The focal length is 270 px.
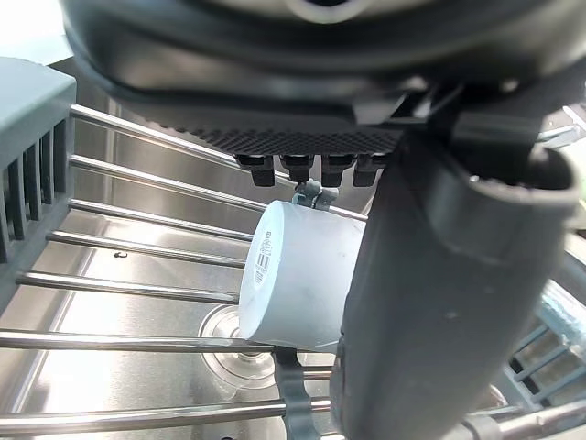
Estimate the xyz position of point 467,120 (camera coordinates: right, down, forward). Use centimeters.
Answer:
(2.8, -2.0, 4.8)

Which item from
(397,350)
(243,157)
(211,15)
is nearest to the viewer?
(211,15)

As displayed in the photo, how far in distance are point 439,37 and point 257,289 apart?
0.116m

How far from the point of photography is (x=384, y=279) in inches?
2.38

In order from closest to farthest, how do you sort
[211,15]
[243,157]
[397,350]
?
1. [211,15]
2. [397,350]
3. [243,157]

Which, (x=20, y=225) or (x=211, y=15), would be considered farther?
(x=20, y=225)

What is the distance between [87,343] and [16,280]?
0.198 feet

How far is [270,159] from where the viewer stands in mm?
125

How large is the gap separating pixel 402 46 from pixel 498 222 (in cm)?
3.1

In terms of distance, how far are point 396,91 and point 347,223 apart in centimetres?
9.8

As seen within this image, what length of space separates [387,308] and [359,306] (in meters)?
0.010

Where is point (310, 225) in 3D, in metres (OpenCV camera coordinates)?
(0.002, -0.004, 0.132)

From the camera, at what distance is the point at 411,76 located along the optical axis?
45 mm

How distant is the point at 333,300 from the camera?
120 millimetres

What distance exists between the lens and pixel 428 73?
0.145 feet

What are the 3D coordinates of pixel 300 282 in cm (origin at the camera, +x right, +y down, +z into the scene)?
(-0.2, 2.1, 11.7)

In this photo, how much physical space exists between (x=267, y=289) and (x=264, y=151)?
0.212 feet

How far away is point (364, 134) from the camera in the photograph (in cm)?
6.1

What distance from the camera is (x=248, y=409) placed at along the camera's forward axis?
0.453ft

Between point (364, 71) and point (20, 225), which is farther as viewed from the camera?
point (20, 225)

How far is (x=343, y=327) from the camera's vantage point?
0.082 m

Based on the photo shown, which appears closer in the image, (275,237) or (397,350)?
(397,350)

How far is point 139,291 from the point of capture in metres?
0.199
